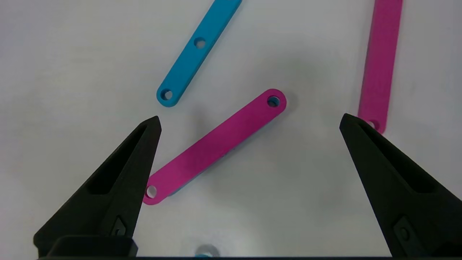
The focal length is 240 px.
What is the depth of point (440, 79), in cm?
17.3
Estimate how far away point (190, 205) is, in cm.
18.1
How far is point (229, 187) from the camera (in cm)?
18.0
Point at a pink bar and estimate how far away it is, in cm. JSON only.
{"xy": [170, 178], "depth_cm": 17.1}
